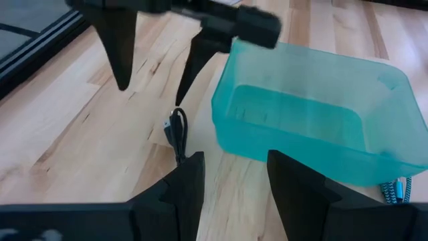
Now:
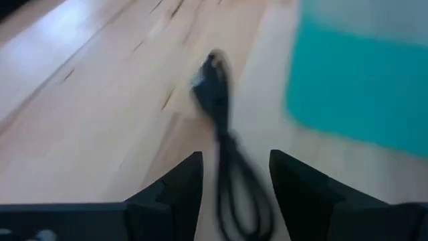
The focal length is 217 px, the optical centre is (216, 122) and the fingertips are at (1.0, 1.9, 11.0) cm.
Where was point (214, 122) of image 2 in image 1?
[176, 149]
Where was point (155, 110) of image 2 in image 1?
[142, 141]
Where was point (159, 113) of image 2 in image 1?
[145, 142]
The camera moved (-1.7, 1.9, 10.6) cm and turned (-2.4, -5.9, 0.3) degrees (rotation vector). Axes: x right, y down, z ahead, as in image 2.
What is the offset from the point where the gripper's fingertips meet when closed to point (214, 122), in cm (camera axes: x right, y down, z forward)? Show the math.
In image 1: (176, 149)
Lens distortion: small
Corrected for the turn = (176, 149) rotated by (2.4, 5.9, -0.3) degrees = (199, 140)
Shift in y = 140 − 122 = 18 px
Pixels from centre = 140 − 122 = 18 px
Depth = (focal length × move down − pixels from centre × move ahead) ÷ shift = (217 × 1.9 − 18 × 10.6) ÷ 18 = (412.3 − 190.8) ÷ 18 = 221.5 ÷ 18 = 12.3 cm
Right of the camera = (x − centre x) × depth ÷ focal length = (214 − 216) × 12.3 ÷ 217 = -0.1 cm
Down from the camera = (y − centre y) × depth ÷ focal length = (122 − 122) × 12.3 ÷ 217 = 0.0 cm
Offset = (right, down, depth) − fingertips = (-0.1, 0.0, 12.3) − (1.0, 1.9, 11.0) = (-1.1, -1.9, 1.3) cm
Would closing now pinch that exact spot? no
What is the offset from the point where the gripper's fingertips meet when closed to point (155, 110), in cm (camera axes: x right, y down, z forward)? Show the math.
In image 1: (142, 141)
Lens distortion: small
Corrected for the turn = (142, 141) rotated by (2.4, 5.9, -0.3) degrees = (166, 132)
Shift in y = 132 − 110 = 22 px
Pixels from centre = 132 − 122 = 10 px
Depth = (focal length × move down − pixels from centre × move ahead) ÷ shift = (217 × 1.9 − 10 × 10.6) ÷ 22 = (412.3 − 106) ÷ 22 = 306.3 ÷ 22 = 13.9 cm
Right of the camera = (x − centre x) × depth ÷ focal length = (155 − 216) × 13.9 ÷ 217 = -3.9 cm
Down from the camera = (y − centre y) × depth ÷ focal length = (110 − 122) × 13.9 ÷ 217 = -0.8 cm
Offset = (right, down, depth) − fingertips = (-3.9, -0.8, 13.9) − (1.0, 1.9, 11.0) = (-4.9, -2.7, 2.9) cm
Would closing now pinch that exact spot? no
